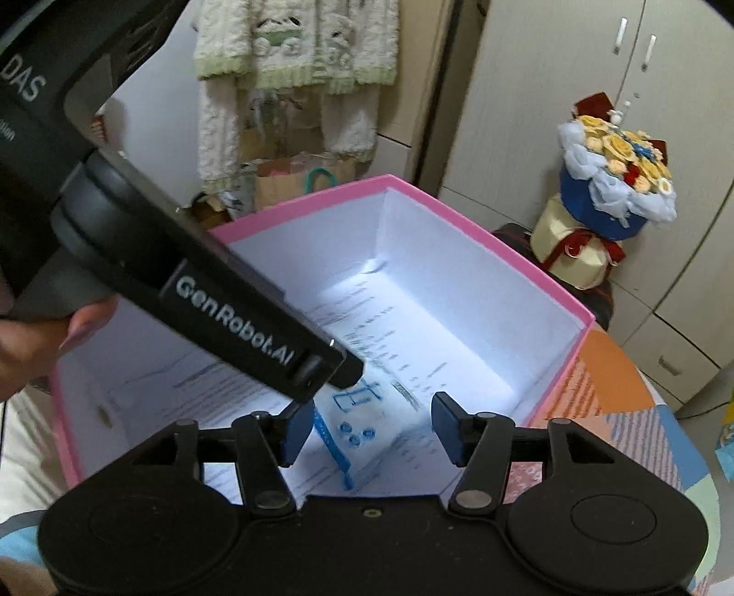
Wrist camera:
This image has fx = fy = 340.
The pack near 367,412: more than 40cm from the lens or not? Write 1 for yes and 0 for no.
0
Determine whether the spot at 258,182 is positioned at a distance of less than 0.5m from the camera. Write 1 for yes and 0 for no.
0
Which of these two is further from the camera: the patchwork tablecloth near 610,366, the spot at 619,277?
The spot at 619,277
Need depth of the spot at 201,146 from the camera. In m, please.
0.744m
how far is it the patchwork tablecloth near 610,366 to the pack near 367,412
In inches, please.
12.3in
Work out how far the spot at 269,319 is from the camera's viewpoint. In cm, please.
8.7cm
